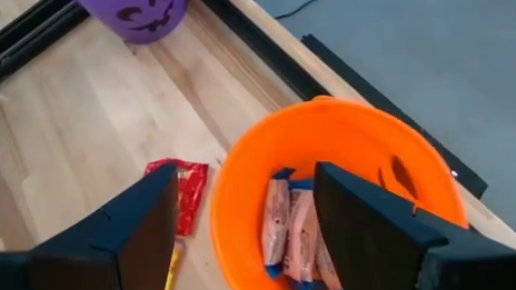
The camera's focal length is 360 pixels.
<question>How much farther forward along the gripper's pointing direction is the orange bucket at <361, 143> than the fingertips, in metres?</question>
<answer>0.147 m</answer>
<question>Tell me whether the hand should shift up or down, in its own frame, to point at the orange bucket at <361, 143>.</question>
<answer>down</answer>
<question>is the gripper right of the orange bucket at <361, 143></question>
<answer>no</answer>
